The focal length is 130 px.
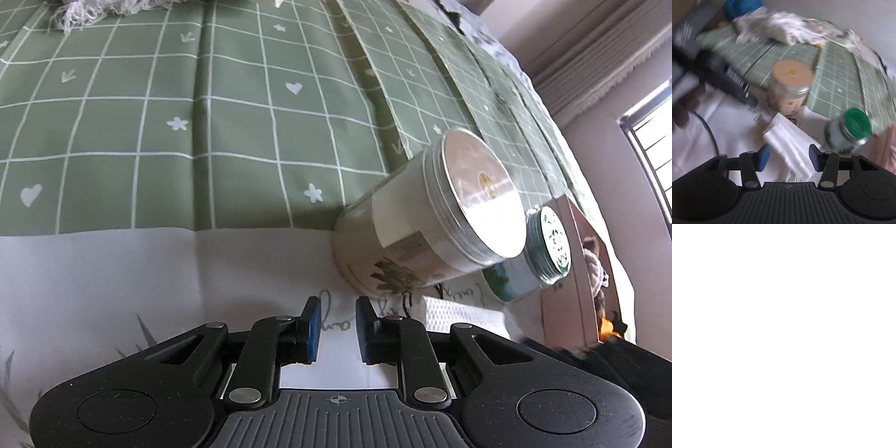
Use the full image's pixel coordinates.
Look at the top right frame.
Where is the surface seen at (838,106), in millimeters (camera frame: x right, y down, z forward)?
(148, -15, 323)

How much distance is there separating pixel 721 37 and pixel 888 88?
0.804 metres

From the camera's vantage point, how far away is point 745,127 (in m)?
0.236

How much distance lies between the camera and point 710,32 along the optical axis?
0.454 m

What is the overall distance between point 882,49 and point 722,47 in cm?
146.6

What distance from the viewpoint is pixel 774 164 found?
0.207 m

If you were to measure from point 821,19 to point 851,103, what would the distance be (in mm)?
1205

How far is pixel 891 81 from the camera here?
0.548 meters

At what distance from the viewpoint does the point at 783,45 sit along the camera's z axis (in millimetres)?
445

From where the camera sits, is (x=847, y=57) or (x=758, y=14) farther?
(x=758, y=14)

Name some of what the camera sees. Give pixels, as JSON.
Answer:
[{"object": "folded white paper towel", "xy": [791, 146]}]

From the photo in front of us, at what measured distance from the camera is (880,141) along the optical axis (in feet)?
0.811

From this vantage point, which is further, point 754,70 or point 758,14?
point 758,14

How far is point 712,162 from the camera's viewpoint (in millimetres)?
74

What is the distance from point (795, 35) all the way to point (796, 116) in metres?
0.319

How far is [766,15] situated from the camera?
445 millimetres

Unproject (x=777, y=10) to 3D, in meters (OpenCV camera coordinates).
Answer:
(-0.088, -1.145, 1.117)

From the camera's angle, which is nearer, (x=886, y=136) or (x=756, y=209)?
(x=756, y=209)
